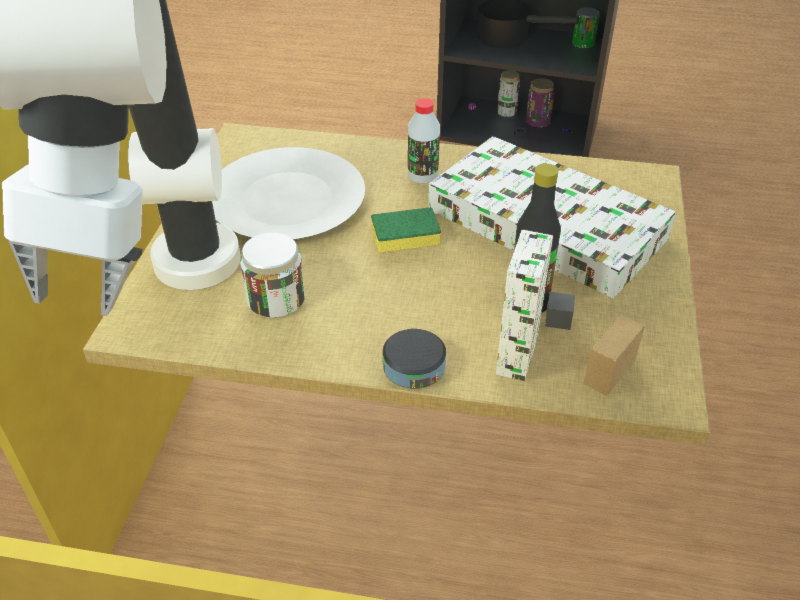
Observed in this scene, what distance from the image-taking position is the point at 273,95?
3.17 metres

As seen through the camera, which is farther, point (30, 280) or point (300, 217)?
point (300, 217)

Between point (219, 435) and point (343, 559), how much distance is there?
1.469 feet

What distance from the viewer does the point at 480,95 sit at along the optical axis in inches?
122.42

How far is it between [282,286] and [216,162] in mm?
200

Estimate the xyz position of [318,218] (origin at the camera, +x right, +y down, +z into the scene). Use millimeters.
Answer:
(-133, -133, 1384)

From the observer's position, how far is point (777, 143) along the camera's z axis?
293.0 cm

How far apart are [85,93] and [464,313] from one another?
725 millimetres

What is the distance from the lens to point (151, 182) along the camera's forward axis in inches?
45.16

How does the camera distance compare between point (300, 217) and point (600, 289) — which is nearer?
point (600, 289)

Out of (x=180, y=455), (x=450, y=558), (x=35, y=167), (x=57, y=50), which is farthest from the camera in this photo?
(x=180, y=455)

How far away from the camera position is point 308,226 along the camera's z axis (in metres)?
1.36

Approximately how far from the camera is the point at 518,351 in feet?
3.60

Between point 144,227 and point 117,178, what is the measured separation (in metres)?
1.13

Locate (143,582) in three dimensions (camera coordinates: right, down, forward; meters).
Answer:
(-0.244, 0.269, 0.806)

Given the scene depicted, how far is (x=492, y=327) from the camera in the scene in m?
1.21

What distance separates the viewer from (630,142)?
293.6 cm
